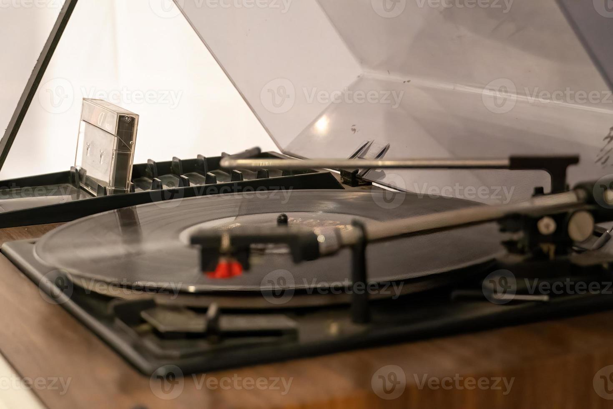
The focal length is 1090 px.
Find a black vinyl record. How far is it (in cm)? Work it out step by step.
Location: (178, 263)
Edges: (38, 249), (498, 238)
Size in the image = sqrt((498 - 38)^2 + (249 - 238)^2) = 460 px
Actual size: about 29.9 cm
Distance from the camera = focal length * actual size / size in the image = 1090 * 29.9 / 460 = 70.8 cm
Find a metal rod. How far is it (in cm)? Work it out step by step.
Location: (362, 164)
Edges: (219, 164), (508, 164)
Size in the image = 508 - 219 = 289 px
Actual size: about 18.4 cm
Distance from the camera = focal length * actual size / size in the image = 1090 * 18.4 / 289 = 69.4 cm
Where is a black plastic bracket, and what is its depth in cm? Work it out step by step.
Location: (255, 236)
Edges: (191, 243), (317, 242)
Size in the image = sqrt((317 - 191)^2 + (243 - 242)^2) = 126 px
Actual size: about 6.7 cm
Distance from the camera = focal length * actual size / size in the image = 1090 * 6.7 / 126 = 58.0 cm
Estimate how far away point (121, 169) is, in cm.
92.3
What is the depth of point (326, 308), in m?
0.618
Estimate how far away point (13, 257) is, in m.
0.739
